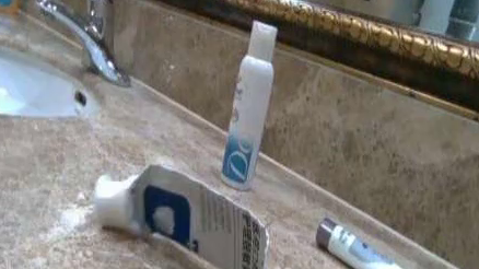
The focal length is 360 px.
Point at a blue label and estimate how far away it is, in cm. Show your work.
Pixel: (237, 151)
Opposite edges: (225, 157), (250, 162)
Apparent size = √((250 − 225)² + (162 − 157)²) = 25 px
True size ≈ 3.0 cm
Distance = focal length × true size ÷ apparent size = 360 × 3.0 ÷ 25 = 43.2 cm
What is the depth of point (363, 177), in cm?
46.3
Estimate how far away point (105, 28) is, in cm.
67.7
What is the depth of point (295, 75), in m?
0.518
